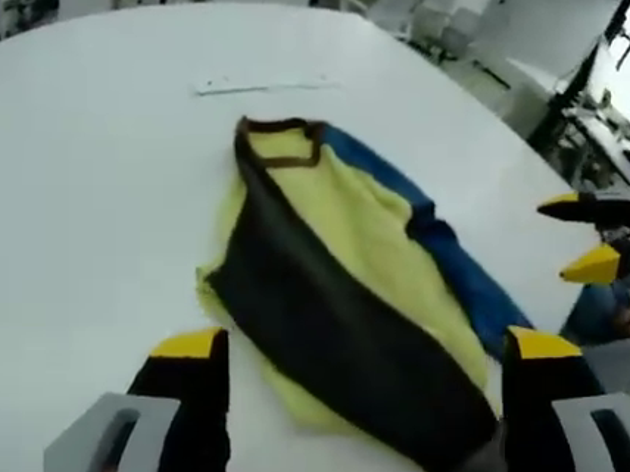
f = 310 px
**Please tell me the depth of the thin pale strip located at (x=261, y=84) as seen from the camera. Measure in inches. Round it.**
approximately 19 inches

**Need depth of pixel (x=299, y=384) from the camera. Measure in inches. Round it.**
approximately 8 inches

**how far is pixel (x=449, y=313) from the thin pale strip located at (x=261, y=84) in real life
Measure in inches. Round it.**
approximately 18 inches

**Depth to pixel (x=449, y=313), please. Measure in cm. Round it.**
approximately 28 centimetres

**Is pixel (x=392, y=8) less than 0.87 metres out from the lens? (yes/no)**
no

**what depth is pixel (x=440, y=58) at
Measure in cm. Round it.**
approximately 305 centimetres

